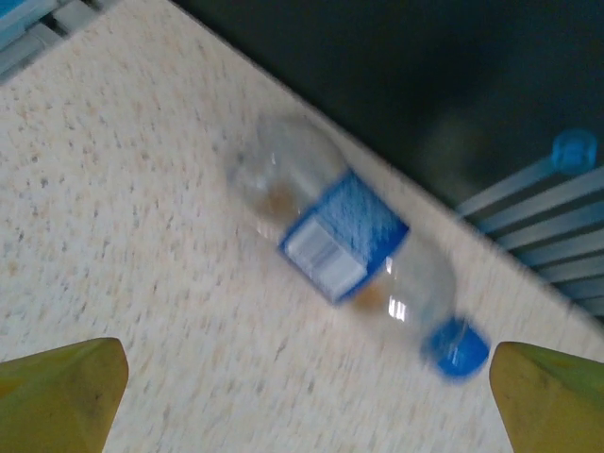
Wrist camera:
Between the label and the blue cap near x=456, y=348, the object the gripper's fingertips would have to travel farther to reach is the blue cap.
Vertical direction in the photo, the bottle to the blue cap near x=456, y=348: down.
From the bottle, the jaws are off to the left as seen in the photo.
